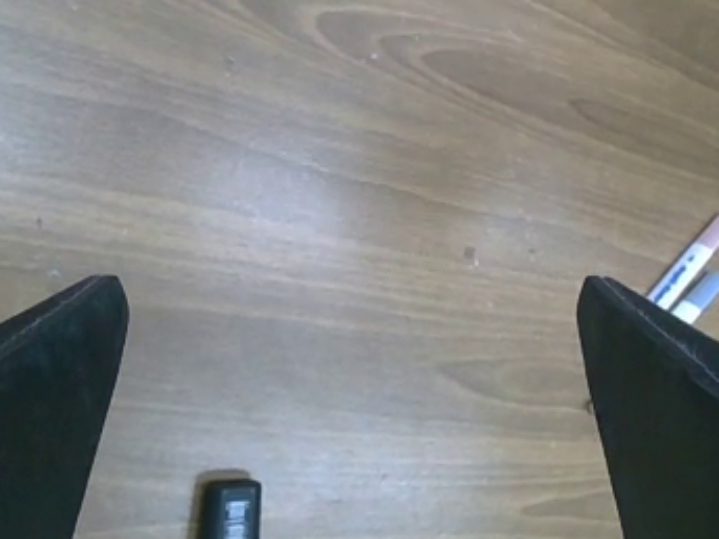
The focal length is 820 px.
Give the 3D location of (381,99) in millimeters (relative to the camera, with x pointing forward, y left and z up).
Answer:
(374, -10, 79)

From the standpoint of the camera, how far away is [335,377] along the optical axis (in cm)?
37.5

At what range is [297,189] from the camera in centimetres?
35.8

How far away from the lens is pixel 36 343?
116 millimetres

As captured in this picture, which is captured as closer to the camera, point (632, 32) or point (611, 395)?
point (611, 395)

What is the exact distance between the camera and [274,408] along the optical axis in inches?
14.26

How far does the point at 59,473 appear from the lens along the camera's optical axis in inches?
4.92

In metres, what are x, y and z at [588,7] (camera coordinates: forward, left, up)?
(0.431, -0.125, 0.143)

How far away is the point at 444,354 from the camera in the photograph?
0.403m

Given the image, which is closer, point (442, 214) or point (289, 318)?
point (289, 318)

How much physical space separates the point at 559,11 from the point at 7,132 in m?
0.279

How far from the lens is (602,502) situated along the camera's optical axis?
464 mm

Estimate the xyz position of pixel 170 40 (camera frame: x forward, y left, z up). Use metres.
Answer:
(0.325, 0.076, 0.092)

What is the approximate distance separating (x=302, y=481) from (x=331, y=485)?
15 mm

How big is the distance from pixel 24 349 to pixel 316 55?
26.7 centimetres

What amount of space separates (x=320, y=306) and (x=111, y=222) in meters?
0.099

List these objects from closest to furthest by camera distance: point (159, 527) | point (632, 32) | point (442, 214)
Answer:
point (159, 527)
point (442, 214)
point (632, 32)

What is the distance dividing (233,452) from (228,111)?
0.469 ft

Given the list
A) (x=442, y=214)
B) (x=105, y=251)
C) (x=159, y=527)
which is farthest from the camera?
(x=442, y=214)

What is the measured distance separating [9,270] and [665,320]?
255 mm

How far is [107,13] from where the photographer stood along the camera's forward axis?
312 millimetres

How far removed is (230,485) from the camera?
344mm

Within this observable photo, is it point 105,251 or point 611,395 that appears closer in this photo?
point 611,395
